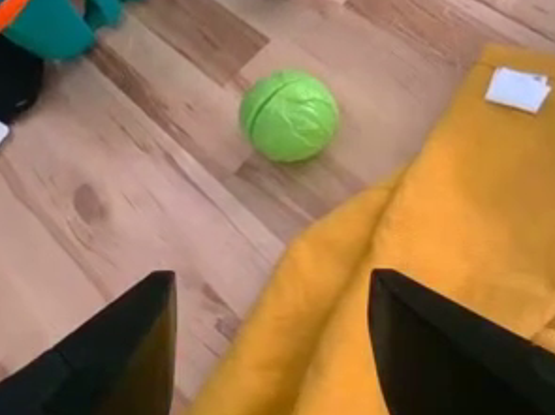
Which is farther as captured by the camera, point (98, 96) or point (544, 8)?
point (98, 96)

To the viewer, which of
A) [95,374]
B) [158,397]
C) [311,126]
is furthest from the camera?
[311,126]

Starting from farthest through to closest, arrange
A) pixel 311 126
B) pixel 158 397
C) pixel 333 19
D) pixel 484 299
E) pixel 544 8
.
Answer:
pixel 333 19 > pixel 544 8 > pixel 311 126 > pixel 484 299 > pixel 158 397

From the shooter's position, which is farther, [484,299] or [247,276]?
[247,276]

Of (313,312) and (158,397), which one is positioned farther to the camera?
(313,312)

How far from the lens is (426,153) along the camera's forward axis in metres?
0.308

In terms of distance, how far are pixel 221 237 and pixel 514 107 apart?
0.536ft

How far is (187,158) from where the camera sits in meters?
0.365

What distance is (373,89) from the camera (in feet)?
1.150

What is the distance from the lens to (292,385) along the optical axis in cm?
28.3

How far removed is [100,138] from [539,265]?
26.4 cm

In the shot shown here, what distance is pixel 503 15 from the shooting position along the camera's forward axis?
34.7 centimetres

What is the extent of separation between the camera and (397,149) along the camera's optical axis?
33.2 centimetres

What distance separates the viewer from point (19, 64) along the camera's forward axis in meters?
0.416

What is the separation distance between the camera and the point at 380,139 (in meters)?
0.337

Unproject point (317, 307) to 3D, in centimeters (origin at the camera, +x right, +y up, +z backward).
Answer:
(1.8, -4.7, -29.3)

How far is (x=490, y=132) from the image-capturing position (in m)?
0.305

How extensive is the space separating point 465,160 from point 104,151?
217 mm

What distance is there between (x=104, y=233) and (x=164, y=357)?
0.928 feet

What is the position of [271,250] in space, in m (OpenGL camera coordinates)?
(-0.004, -0.023, -0.329)

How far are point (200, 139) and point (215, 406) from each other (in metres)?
0.159

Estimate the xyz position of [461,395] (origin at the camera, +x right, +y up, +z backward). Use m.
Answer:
(0.022, -0.022, -0.075)

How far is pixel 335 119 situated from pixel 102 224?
153 millimetres
